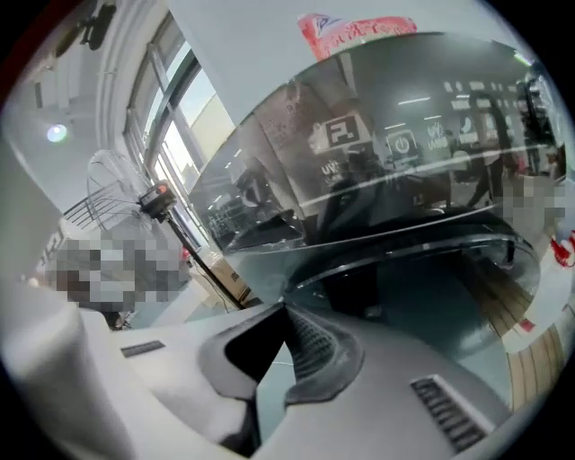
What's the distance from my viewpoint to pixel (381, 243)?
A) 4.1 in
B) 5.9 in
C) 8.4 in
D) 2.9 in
A
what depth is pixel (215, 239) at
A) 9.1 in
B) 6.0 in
A
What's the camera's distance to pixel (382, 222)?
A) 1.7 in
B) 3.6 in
B
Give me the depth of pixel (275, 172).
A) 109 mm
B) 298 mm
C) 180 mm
A
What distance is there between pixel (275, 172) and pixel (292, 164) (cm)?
1.8 cm
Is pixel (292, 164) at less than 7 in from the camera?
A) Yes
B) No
A
